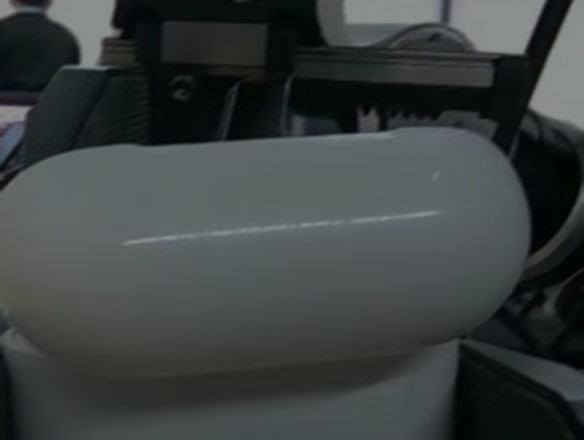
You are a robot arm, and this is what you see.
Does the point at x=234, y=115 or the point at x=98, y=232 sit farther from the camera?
point at x=234, y=115
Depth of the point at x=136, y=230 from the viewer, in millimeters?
77
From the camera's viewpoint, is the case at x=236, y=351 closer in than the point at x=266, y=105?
Yes.
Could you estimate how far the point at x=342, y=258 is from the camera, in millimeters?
80
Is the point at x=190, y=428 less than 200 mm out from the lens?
Yes.
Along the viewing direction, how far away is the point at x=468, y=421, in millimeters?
96
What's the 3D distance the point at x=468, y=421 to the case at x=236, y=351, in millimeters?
31
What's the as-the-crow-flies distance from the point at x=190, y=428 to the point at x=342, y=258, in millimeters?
24
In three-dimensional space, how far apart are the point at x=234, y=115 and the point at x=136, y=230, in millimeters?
91
